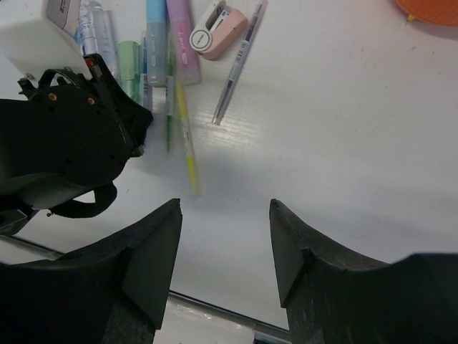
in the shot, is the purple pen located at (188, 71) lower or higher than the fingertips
In the shot, the purple pen located at (188, 71) appears higher than the fingertips.
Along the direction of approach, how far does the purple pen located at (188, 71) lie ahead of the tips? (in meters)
0.221 meters more.
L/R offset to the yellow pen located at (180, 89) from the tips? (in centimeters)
Looks like 6.3 centimeters left.
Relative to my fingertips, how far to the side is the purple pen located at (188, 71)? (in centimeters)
5.1 centimeters left.
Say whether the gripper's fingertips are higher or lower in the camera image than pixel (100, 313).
In the camera image, the gripper's fingertips appear higher than pixel (100, 313).
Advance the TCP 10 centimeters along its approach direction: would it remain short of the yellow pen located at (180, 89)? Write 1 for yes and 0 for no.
1
